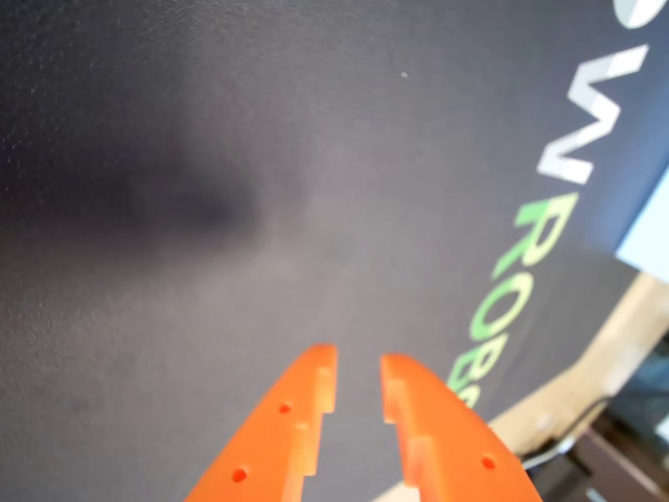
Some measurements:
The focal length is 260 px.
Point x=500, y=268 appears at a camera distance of 25.9cm.
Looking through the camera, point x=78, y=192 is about 9.6cm away.
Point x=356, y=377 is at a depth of 22.6cm.
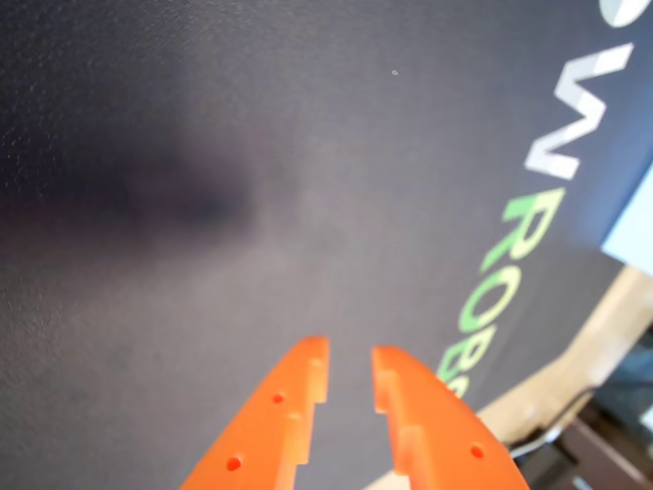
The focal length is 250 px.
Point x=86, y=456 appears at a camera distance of 14.5cm.
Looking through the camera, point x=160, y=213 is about 11.2cm away.
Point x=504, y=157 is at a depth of 20.3cm.
